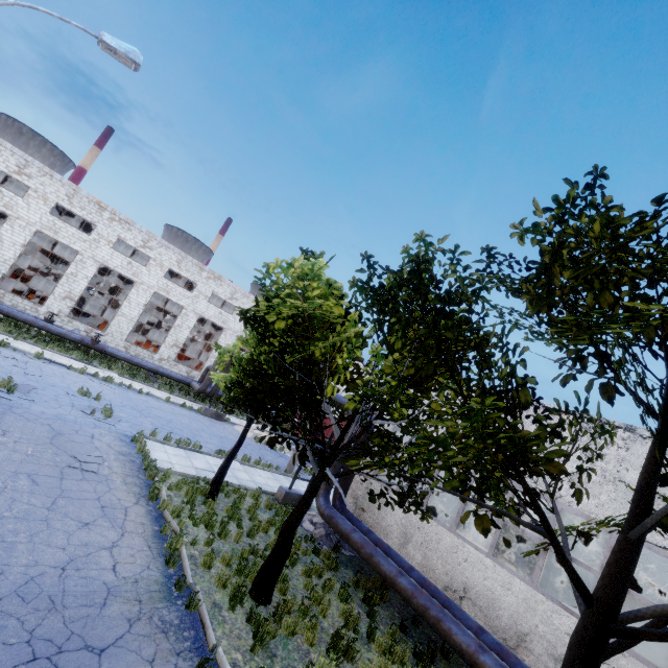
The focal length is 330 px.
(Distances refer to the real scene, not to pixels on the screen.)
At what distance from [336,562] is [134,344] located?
2719cm

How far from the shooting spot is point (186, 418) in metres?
21.4

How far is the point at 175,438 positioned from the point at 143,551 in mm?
9403

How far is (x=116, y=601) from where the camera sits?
614cm

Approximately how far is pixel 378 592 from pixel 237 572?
4.59m

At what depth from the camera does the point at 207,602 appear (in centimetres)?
715

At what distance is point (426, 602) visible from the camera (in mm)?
9141

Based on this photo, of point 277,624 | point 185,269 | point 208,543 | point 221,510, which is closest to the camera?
point 277,624

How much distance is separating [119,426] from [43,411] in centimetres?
284

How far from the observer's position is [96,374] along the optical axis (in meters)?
20.3

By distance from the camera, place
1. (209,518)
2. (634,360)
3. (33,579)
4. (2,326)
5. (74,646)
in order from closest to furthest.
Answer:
(634,360) → (74,646) → (33,579) → (209,518) → (2,326)

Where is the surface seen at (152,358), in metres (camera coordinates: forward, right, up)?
(31.16, -16.89, -2.29)

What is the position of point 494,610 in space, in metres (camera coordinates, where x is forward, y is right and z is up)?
(9.75, 4.68, -8.06)

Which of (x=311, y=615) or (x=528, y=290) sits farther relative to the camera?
(x=311, y=615)

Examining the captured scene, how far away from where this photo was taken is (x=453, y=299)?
5.10 m

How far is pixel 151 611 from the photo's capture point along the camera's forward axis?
20.7 ft

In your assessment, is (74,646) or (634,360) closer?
(634,360)

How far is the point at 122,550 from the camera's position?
7473 mm

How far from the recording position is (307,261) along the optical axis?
12281 mm

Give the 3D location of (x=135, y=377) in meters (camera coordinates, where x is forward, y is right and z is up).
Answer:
(24.95, -14.85, -3.24)

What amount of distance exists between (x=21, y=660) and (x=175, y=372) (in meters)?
30.1

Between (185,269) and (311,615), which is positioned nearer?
(311,615)

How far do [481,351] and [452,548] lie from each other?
9.05 meters
